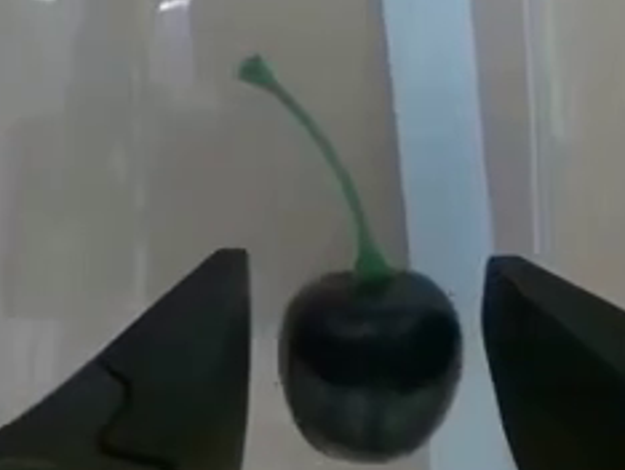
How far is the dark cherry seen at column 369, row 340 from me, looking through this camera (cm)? 10.5 centimetres
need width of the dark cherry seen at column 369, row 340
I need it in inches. 0.9 inches
